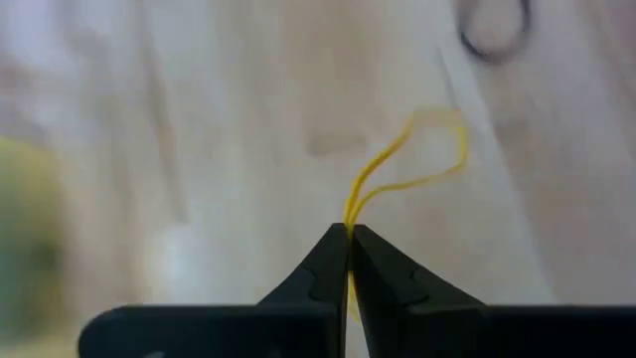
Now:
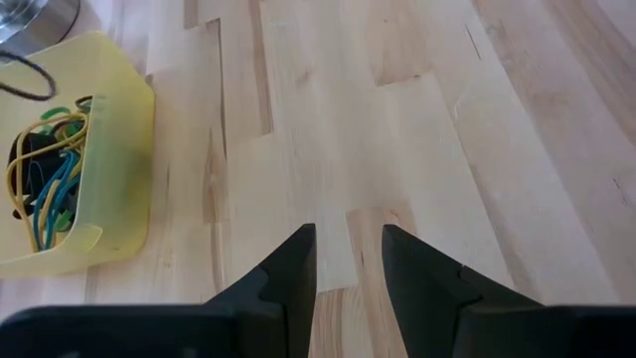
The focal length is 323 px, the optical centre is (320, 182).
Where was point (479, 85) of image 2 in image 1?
[455, 163]
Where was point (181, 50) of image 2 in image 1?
[64, 85]
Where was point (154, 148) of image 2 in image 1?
[61, 232]
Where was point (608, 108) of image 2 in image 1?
out of view
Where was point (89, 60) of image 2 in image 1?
out of view
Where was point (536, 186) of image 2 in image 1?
hidden
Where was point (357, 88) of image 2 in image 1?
[283, 158]
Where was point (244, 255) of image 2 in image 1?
out of view
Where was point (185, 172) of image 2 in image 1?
[98, 269]
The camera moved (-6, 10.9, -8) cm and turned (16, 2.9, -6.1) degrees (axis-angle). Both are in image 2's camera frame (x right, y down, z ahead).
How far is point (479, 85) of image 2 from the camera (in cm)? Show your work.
In image 1: (455, 163)
Lens distortion: small
Without the rotation = (455, 163) rotated by (-16, -2.9, 6.1) degrees = (436, 268)
Disparity in y = 268 - 85 = 183 px
Pixels from centre = 268 - 182 = 86 px
Depth = (focal length · move down - pixels from centre · move ahead) / disparity = (323 · 10.9 - 86 · (-8)) / 183 = (3520.7 - (-688)) / 183 = 4208.7 / 183 = 23.0 cm
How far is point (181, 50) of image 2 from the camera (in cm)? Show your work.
In image 1: (64, 85)
Lens distortion: small
Without the rotation = (64, 85) rotated by (-16, -2.9, 6.1) degrees = (58, 149)
Disparity in x = 58 - 181 = -123 px
Pixels from centre = 58 - 320 = -262 px
Depth = (focal length · move right - pixels from centre · move ahead) / disparity = (323 · (-6) - (-262) · (-8)) / (-123) = (-1938 - 2096) / (-123) = -4034 / (-123) = 32.8 cm
